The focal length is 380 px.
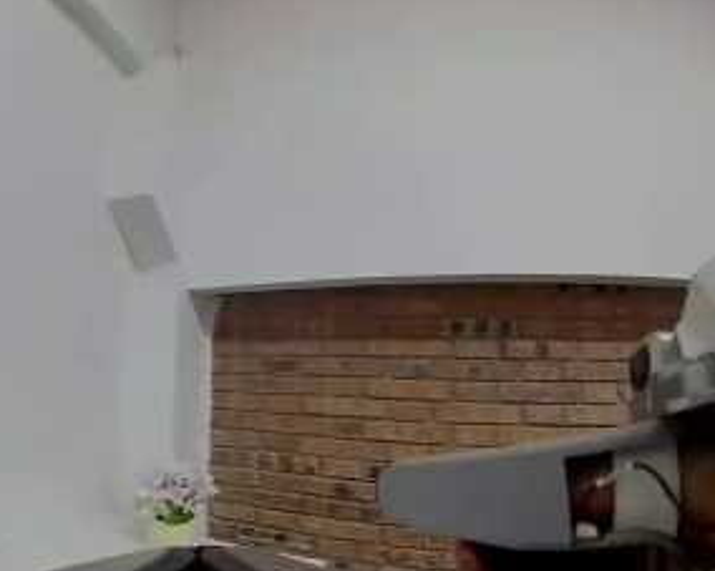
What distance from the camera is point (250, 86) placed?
1.251m

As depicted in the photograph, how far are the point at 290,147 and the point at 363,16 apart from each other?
2.000ft

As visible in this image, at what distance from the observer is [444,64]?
48.76 inches

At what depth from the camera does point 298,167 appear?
3.802 ft

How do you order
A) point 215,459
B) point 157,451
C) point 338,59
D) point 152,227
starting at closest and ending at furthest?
point 157,451 < point 152,227 < point 215,459 < point 338,59

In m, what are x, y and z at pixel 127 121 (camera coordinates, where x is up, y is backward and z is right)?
(0.558, -1.030, -0.678)

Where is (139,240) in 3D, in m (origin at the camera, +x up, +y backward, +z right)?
(0.157, -1.008, -0.629)

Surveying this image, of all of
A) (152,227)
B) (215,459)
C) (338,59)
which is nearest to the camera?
(152,227)

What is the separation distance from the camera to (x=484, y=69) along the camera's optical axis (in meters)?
1.231

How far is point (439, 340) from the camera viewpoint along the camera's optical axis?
1.191 meters

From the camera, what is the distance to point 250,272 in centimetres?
108.4

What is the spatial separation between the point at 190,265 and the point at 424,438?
0.878 m

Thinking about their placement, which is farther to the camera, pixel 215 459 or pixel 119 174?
pixel 215 459

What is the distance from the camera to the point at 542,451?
0.109 metres

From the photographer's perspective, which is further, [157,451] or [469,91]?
[469,91]

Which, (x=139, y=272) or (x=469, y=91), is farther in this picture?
(x=469, y=91)

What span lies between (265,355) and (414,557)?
0.778 metres

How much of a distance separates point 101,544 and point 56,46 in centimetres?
132.8

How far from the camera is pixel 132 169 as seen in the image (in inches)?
38.16

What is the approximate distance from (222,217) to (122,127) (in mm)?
448

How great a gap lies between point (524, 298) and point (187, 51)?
1485 millimetres

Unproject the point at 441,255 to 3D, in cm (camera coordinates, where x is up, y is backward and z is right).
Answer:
(8.1, -108.1, 22.4)

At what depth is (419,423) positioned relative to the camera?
1124mm
